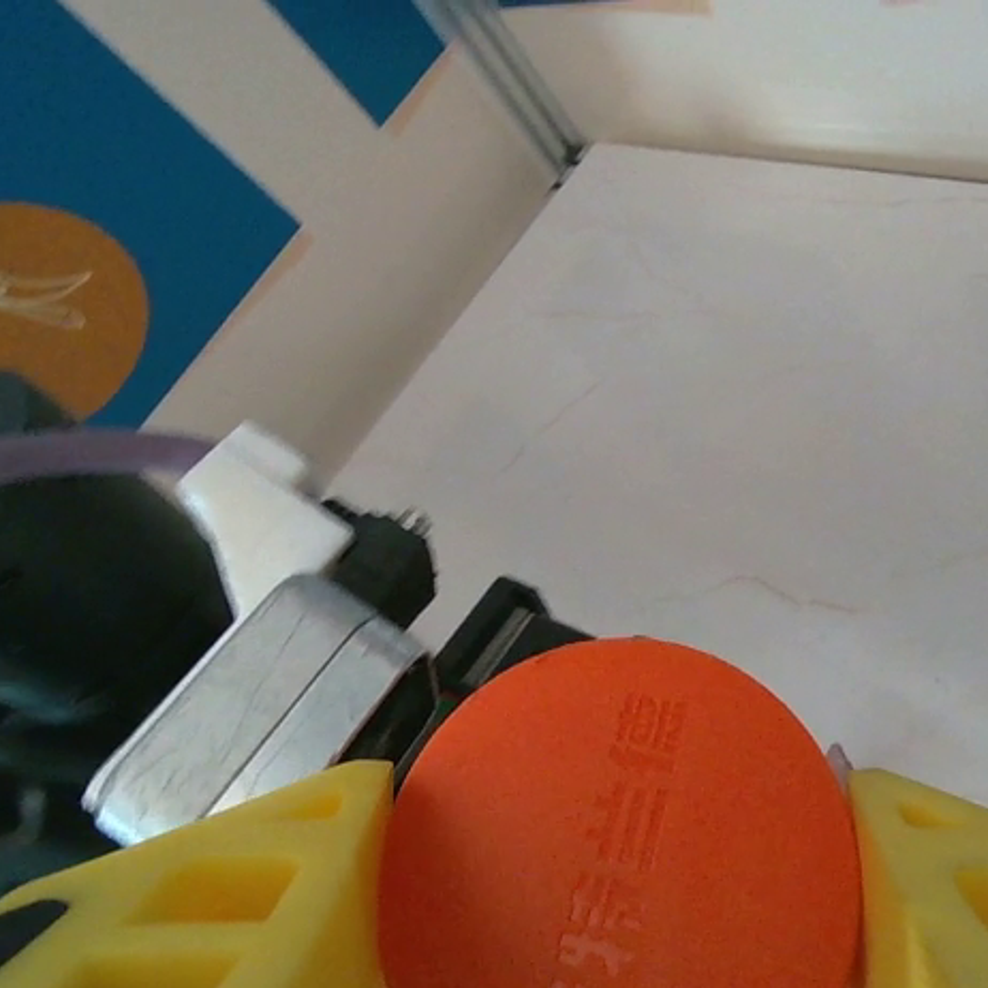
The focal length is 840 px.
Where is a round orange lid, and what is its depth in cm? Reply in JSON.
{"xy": [619, 845], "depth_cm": 8.0}
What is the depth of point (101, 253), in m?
0.62
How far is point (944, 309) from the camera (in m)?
0.49
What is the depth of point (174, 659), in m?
0.19
